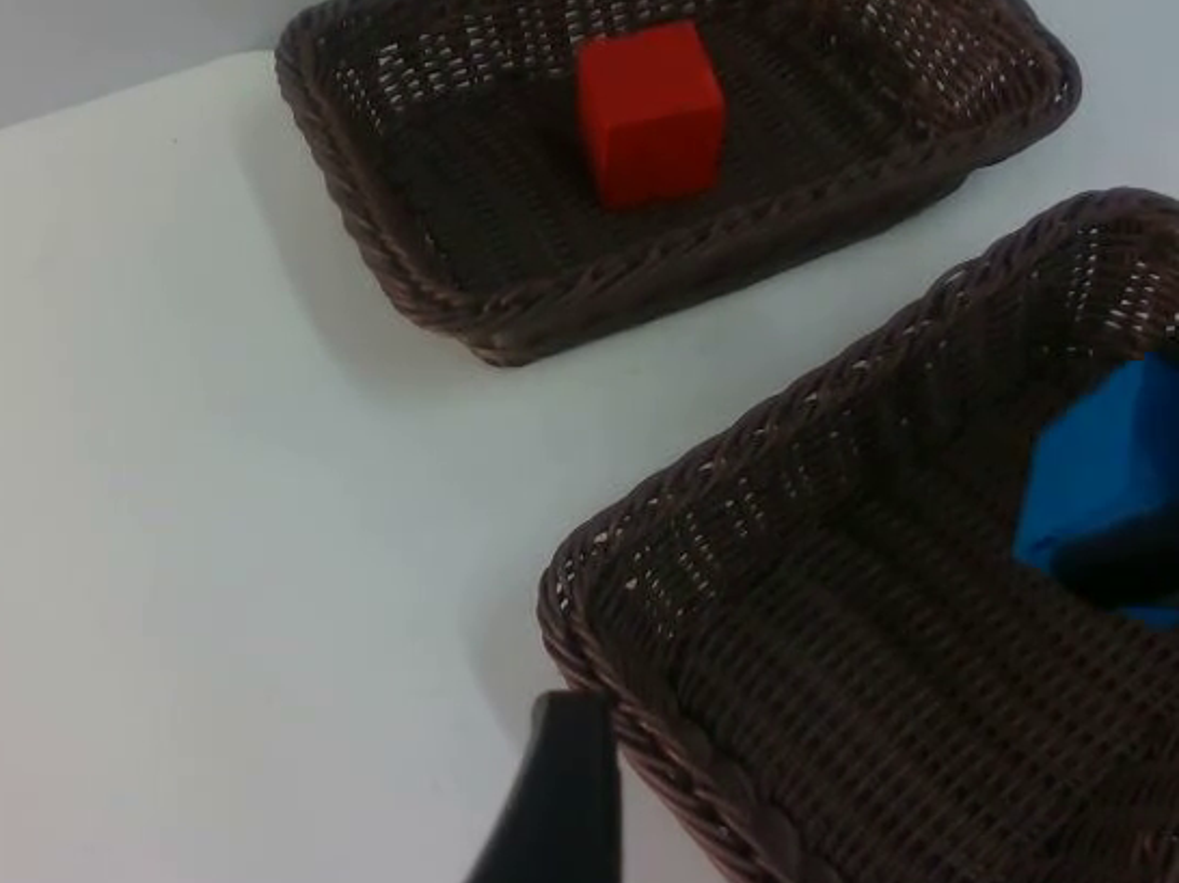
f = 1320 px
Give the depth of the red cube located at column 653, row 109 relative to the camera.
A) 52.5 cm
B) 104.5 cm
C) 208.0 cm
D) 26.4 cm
A

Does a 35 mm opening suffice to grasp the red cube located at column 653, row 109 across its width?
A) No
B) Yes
A

